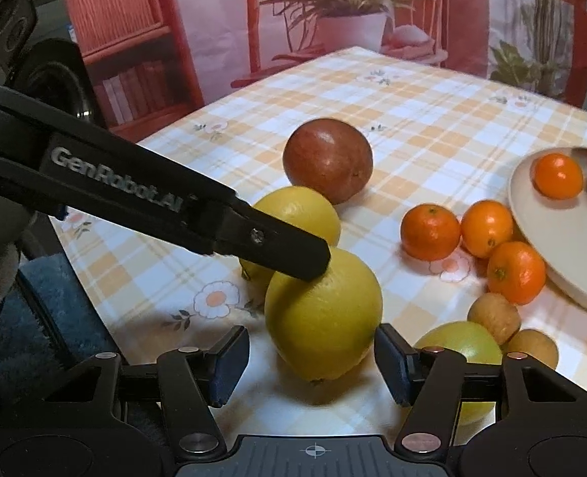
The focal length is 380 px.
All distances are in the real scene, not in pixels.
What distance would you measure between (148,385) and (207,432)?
32mm

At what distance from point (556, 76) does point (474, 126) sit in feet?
2.276

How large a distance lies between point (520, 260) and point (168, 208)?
0.576 feet

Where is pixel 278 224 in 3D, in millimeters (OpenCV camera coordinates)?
(-5, -5, 128)

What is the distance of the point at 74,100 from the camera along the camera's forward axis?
3.302ft

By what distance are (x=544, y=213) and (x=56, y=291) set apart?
1.266ft

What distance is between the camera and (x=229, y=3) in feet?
1.921

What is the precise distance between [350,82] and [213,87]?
319mm

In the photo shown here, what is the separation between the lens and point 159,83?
2.141 feet

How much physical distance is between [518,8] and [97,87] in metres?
0.927

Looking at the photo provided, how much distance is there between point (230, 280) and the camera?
24.3cm

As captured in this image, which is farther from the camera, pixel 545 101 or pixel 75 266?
pixel 545 101

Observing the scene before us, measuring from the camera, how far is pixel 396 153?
1.081 ft

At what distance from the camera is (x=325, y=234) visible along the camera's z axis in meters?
0.206

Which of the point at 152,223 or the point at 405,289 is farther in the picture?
the point at 405,289

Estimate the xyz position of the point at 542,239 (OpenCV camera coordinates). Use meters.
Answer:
(0.167, 0.000, 0.215)

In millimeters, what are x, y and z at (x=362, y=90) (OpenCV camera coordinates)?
(87, -192, 457)

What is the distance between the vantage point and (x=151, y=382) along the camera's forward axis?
0.280ft

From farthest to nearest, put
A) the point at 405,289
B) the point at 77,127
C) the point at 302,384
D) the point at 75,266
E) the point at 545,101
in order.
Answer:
the point at 545,101 → the point at 75,266 → the point at 405,289 → the point at 302,384 → the point at 77,127

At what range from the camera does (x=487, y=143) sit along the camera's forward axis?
1.063ft

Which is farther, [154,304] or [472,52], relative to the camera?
[472,52]

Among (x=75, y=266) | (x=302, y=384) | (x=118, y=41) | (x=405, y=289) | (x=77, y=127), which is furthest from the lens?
(x=118, y=41)

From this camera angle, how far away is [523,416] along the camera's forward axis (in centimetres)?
5.6
